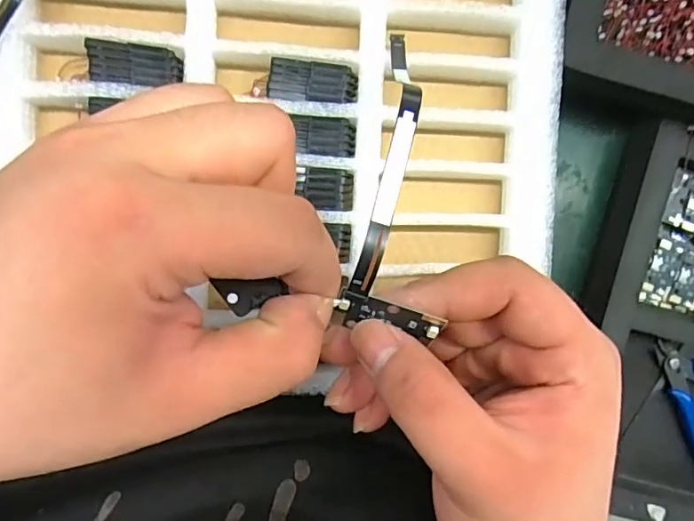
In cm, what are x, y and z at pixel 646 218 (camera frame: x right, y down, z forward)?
(19.0, -2.7, 32.3)

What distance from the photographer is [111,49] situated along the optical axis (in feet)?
0.770

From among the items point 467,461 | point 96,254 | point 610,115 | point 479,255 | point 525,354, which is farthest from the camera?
point 610,115

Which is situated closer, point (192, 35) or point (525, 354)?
point (525, 354)

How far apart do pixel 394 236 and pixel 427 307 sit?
0.359 feet

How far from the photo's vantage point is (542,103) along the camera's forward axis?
0.811ft

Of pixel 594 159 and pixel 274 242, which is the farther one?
pixel 594 159

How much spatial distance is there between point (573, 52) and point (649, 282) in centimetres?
16.0

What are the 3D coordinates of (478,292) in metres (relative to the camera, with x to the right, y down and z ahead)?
(0.042, 0.010, 0.164)

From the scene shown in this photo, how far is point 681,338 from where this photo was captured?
344 mm

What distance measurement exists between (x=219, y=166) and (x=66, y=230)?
0.040 metres

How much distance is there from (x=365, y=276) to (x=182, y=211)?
6.1cm

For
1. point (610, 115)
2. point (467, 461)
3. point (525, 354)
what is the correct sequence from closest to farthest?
1. point (467, 461)
2. point (525, 354)
3. point (610, 115)

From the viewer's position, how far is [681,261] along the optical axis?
1.113 ft

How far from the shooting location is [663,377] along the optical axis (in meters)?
0.346

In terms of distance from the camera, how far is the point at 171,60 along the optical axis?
0.777ft

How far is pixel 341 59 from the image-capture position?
0.241m

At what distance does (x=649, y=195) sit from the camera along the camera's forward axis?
32.1 centimetres

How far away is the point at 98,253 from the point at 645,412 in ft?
1.205

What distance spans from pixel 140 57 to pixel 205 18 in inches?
1.32

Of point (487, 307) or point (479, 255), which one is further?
point (479, 255)

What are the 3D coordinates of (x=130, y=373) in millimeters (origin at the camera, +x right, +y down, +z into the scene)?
(-51, 27, 125)

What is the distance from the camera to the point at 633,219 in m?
0.323
